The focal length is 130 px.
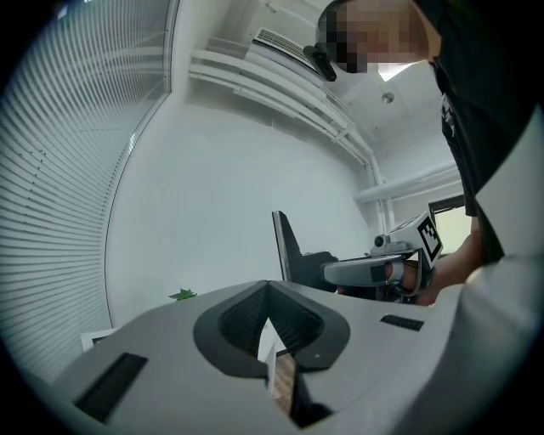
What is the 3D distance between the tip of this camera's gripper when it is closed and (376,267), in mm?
116

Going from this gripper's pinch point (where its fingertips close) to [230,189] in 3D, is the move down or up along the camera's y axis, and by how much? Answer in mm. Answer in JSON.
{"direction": "up", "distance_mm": 311}

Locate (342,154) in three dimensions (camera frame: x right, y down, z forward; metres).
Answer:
(1.526, -1.354, 2.371)

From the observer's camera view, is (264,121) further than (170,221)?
Yes

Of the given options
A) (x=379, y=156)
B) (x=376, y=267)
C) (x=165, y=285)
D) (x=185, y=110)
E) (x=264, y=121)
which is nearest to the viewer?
(x=376, y=267)

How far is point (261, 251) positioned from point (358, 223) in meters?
2.006

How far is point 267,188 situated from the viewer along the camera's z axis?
51.70 inches

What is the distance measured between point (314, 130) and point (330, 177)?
3.136ft

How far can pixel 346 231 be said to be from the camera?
188.6 cm

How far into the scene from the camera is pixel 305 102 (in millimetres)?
1328

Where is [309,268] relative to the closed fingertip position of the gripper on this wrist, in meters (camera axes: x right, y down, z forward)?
(0.040, 0.011, 0.040)

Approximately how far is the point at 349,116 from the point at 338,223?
185.1 centimetres

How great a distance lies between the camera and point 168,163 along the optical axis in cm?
86.9

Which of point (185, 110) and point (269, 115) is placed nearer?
point (185, 110)

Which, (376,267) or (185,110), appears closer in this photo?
(376,267)

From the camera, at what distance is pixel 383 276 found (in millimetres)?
113

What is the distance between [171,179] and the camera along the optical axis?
34.13 inches

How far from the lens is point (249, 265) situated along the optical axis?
1.064 m

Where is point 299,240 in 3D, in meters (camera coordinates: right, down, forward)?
(0.311, 0.261, 1.388)

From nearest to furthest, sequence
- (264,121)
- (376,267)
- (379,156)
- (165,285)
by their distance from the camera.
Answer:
(376,267) < (165,285) < (264,121) < (379,156)

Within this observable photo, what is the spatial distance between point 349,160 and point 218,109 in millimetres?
2708

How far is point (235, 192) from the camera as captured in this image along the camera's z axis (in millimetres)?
1136

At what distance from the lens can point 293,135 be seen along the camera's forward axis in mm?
1708

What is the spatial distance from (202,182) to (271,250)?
87.5cm

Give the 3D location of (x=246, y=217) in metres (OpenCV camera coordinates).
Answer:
(-0.229, -0.003, 1.139)

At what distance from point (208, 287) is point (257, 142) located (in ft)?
5.074

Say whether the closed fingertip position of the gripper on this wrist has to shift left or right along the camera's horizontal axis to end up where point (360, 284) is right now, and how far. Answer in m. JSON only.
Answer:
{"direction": "right", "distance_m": 0.098}
